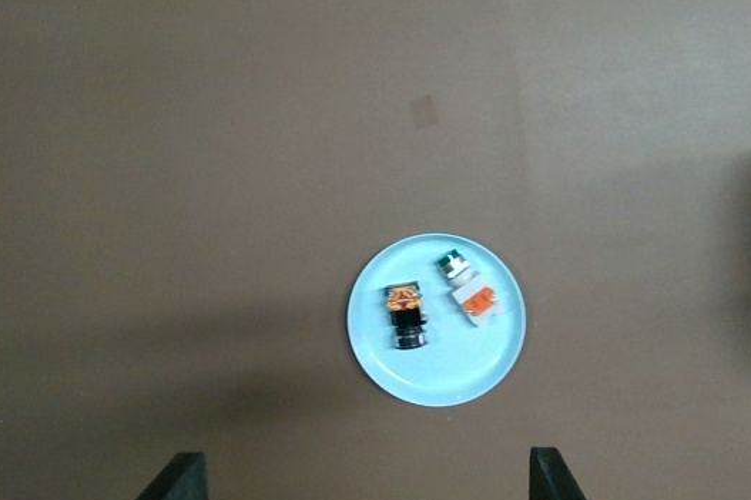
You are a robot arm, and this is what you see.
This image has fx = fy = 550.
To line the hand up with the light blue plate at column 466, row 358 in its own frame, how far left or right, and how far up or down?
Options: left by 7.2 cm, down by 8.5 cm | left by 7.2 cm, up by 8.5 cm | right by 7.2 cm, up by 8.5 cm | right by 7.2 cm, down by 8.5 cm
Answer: right by 7.2 cm, down by 8.5 cm
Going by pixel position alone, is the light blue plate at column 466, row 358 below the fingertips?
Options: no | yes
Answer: no
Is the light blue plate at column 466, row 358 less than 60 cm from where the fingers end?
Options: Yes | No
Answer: Yes
